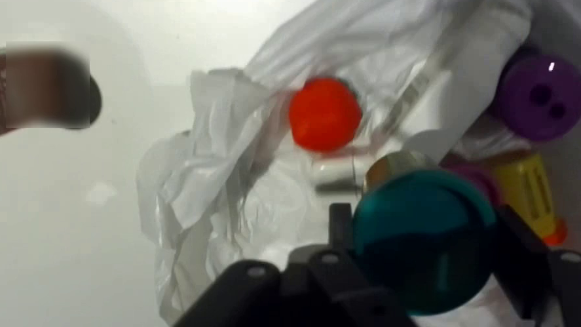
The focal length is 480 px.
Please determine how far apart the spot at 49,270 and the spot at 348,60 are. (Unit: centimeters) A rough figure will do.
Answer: about 29cm
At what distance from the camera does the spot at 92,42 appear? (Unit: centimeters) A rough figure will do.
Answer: about 33cm
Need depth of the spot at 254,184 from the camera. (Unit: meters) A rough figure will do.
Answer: about 0.34m
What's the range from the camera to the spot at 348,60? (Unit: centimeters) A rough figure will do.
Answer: about 29cm
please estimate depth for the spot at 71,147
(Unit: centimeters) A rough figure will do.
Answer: about 36cm
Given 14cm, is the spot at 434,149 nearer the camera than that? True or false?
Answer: false
